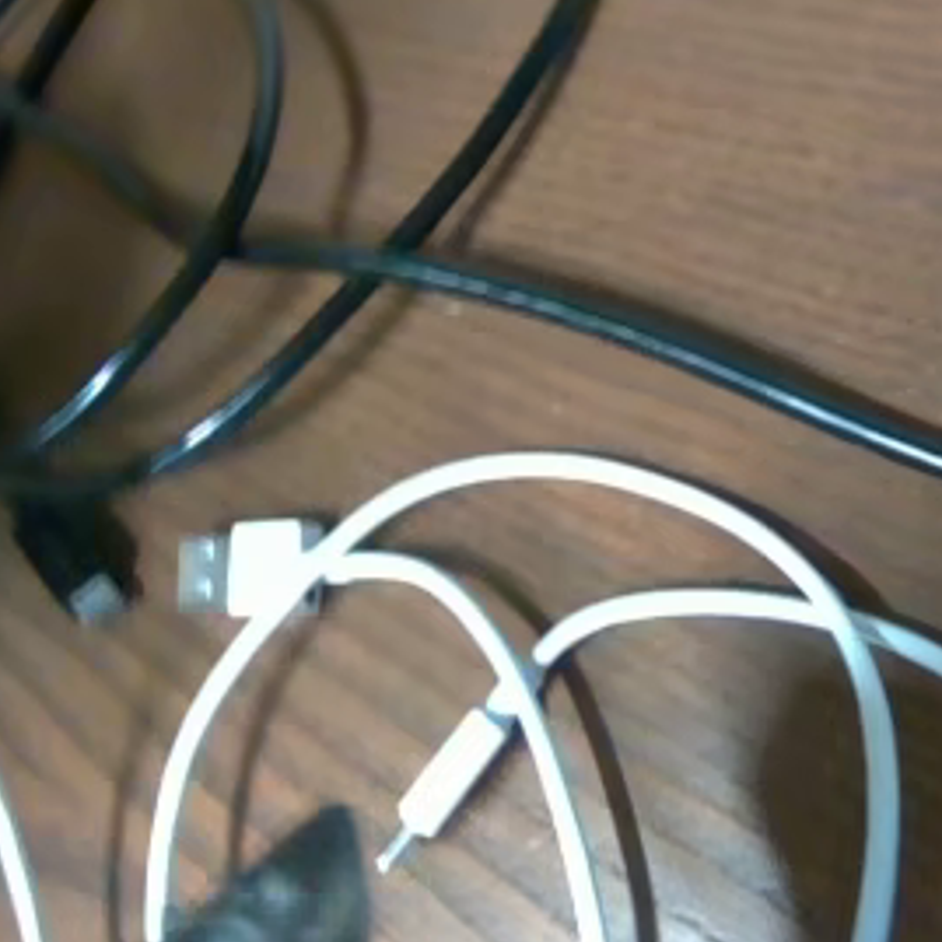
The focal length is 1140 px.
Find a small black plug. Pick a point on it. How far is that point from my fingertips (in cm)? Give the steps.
Where the fingertips would meet: at (642, 928), depth ≈ 9.5 cm
Small black plug: at (75, 537), depth ≈ 19.2 cm
Ahead = object depth − fingertip depth = 19.2 − 9.5 = 9.7 cm
Right of the fingertips ≈ -9.6 cm
Down from the fingertips ≈ -3.0 cm
Total distance = √(ahead² + right² + down²) = √(9.7² + (-9.6)² + (-3.0)²) = 14.0 cm
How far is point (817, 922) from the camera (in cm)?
13.0
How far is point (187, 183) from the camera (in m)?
0.21
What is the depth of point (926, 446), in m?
0.14
